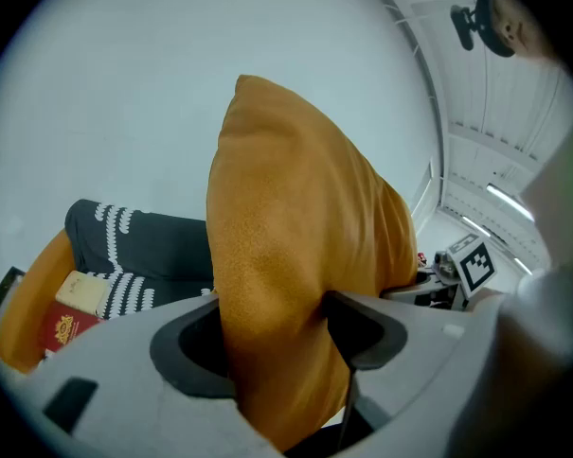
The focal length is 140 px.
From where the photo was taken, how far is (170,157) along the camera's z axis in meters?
0.437

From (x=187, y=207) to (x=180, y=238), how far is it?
145 mm

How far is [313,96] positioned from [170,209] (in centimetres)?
81.6

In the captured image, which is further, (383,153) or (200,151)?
(383,153)

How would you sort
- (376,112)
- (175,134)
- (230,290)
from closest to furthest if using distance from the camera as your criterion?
1. (230,290)
2. (175,134)
3. (376,112)

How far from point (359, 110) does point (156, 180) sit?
41.41 inches

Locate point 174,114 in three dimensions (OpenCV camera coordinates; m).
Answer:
(-0.420, -0.427, 0.362)

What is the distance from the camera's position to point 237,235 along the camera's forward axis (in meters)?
0.065

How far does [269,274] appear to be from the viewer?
68mm

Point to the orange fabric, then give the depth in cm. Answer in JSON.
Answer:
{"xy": [285, 296], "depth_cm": 7.0}

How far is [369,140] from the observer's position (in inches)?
28.40

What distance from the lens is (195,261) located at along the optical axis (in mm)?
601

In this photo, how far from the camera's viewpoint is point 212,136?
478 millimetres

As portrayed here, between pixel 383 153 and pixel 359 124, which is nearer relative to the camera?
pixel 359 124

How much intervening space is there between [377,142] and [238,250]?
42.69 inches

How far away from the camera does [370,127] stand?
2.217 ft

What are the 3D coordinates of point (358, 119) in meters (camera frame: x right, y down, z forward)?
(0.400, -0.604, 0.623)

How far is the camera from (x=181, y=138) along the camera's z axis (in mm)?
422
